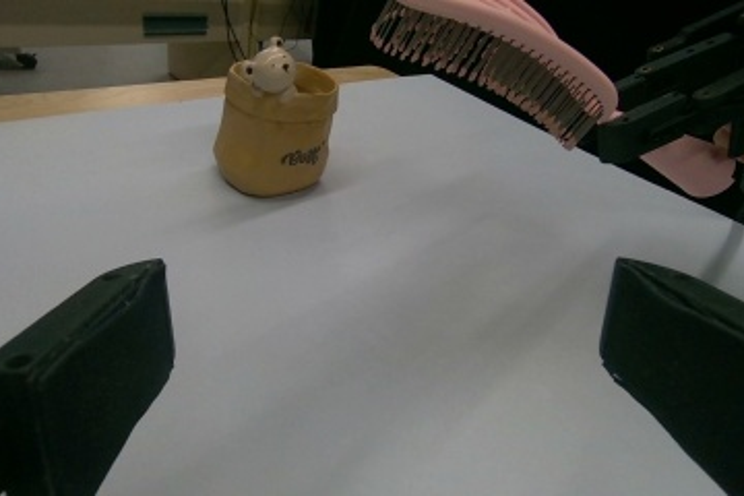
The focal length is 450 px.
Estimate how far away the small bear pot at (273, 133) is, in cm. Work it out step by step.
True span: about 7.5 cm
Edge pixels: (222, 119), (328, 138)
Span in the image = sqrt((328 - 222)^2 + (138 - 119)^2) = 108 px
Distance = focal length * true span / span in the image = 450 * 7.5 / 108 = 31.2 cm
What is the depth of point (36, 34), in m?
1.19
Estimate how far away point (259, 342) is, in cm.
22.7
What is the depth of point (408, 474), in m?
0.19
